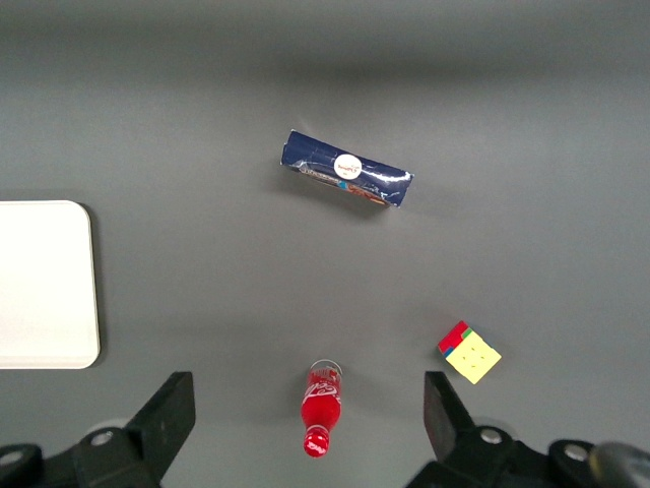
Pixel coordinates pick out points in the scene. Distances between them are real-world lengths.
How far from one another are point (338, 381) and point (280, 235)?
23.4cm

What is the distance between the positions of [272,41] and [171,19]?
0.504 feet

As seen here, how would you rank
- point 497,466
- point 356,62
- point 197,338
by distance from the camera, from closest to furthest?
point 497,466 < point 356,62 < point 197,338

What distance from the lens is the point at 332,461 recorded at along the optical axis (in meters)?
0.630

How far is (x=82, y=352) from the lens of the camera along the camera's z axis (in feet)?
2.029

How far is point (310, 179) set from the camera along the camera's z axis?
0.588m

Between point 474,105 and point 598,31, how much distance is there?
0.660 feet

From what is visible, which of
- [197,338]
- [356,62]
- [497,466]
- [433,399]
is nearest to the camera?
[497,466]

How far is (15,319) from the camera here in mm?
618

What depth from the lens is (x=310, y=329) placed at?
610mm

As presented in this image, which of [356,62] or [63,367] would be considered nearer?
[356,62]

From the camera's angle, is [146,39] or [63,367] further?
[63,367]

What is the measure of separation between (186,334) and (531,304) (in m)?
0.539

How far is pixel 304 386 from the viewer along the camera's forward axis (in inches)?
24.38

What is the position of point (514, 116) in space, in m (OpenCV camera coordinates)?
(0.271, -0.188, 0.570)

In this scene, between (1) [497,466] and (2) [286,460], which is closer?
(1) [497,466]

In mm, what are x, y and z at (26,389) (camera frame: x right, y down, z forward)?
(-495, 238, 633)

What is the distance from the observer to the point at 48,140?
1.945ft

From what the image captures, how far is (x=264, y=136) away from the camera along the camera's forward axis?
58.4cm

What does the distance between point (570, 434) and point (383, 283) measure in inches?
15.16

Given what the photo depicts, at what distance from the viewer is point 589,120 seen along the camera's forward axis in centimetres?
56.8

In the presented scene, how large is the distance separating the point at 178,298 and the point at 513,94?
0.592 m

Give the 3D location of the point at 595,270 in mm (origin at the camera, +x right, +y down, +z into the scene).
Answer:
(403, 40, 588)
